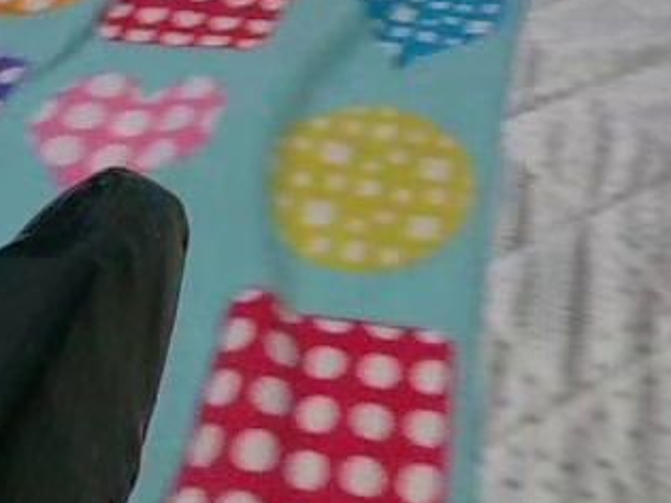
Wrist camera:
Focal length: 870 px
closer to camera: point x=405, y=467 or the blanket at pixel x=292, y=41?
Going with point x=405, y=467.
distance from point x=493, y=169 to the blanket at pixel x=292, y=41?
Roughly 185 mm in a straight line.
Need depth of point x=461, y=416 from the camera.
449 mm, roughly.
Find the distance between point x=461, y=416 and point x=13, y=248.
It comes to 391 mm.
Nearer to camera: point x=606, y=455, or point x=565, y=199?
Point x=606, y=455, it seems.
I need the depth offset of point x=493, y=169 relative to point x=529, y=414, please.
By about 103 mm.
